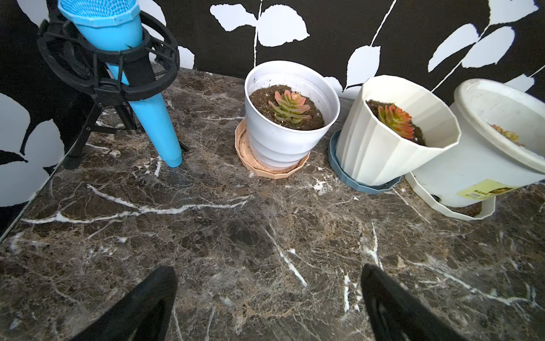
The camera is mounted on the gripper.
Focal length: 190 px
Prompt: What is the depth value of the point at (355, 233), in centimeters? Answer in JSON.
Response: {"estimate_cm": 28.7}

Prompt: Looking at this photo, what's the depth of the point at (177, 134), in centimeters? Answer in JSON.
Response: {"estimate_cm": 33.6}

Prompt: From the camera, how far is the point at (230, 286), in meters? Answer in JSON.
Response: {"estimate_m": 0.230}

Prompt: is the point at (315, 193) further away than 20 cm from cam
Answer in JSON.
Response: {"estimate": true}

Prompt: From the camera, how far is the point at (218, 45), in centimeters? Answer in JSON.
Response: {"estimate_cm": 42.0}

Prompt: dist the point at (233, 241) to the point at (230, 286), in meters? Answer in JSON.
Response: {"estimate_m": 0.048}

